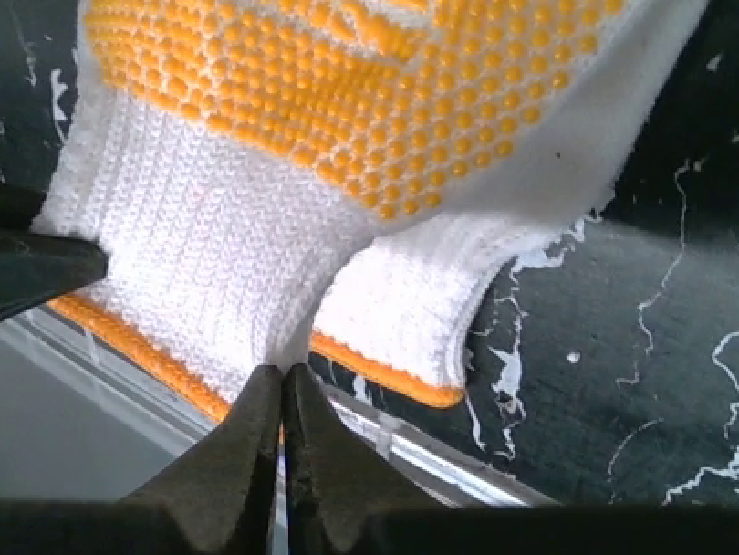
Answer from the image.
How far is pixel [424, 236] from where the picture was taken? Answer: roughly 0.180 m
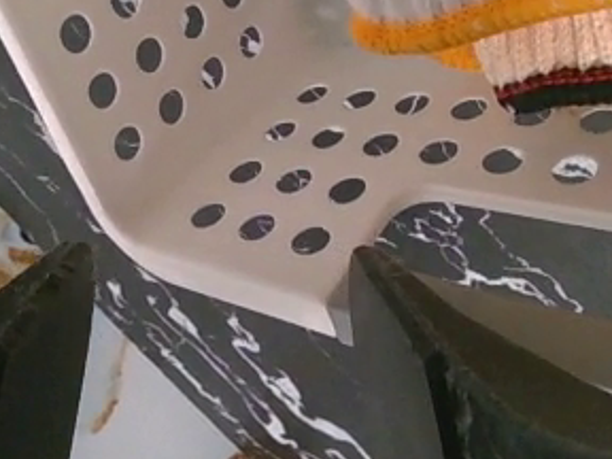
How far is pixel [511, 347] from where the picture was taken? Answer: roughly 0.097 m
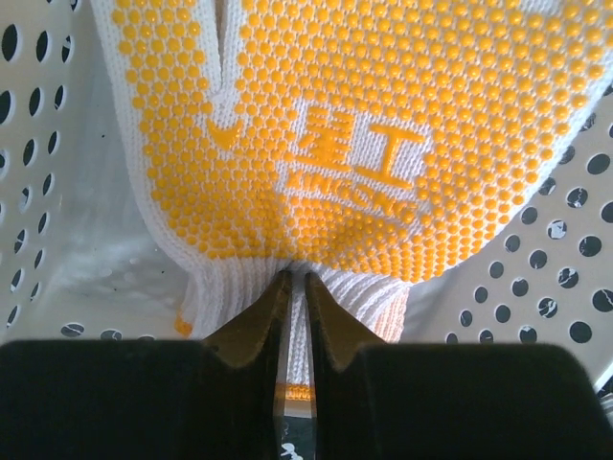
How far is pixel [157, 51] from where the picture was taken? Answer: roughly 0.106 m
